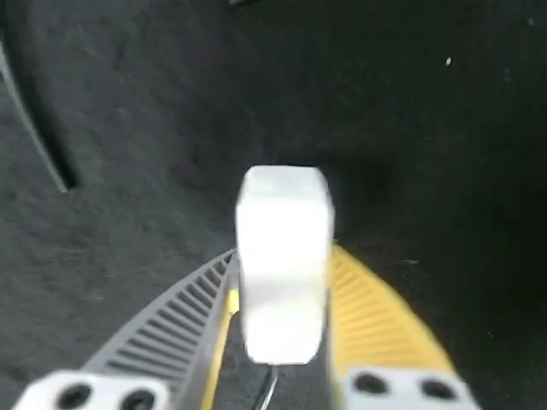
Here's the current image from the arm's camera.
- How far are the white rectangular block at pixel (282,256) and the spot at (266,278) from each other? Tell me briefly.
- Best guess: 0.008 metres.
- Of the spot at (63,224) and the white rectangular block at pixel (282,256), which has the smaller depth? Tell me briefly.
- The white rectangular block at pixel (282,256).
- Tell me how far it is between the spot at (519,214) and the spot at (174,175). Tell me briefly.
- Roughly 0.109 metres in a straight line.
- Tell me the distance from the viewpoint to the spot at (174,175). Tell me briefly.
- About 0.125 metres.
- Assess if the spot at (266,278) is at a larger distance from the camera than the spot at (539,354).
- No
